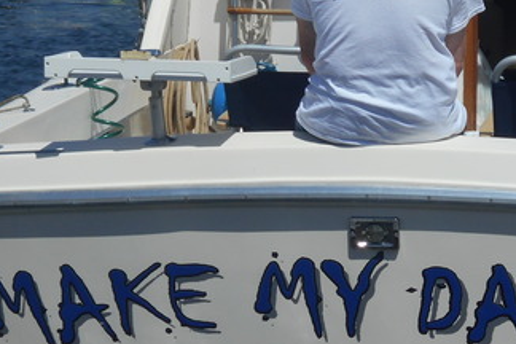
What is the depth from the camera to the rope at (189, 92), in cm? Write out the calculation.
Edge pixels: (189, 39), (193, 134)
Actual size across the view ≈ 31.5 cm
Size in the image = √((193 − 189)² + (134 − 39)²) = 95 px
Focal length ≈ 2480 px
Distance from the camera = focal length × actual size / size in the image = 2480 × 31.5 / 95 = 822.3 cm
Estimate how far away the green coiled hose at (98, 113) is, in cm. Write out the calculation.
Edge pixels: (92, 78), (115, 137)
Actual size across the view ≈ 18.2 cm
Size in the image = √((115 − 92)² + (137 − 78)²) = 63 px
Distance from the camera = focal length × actual size / size in the image = 2480 × 18.2 / 63 = 716.4 cm
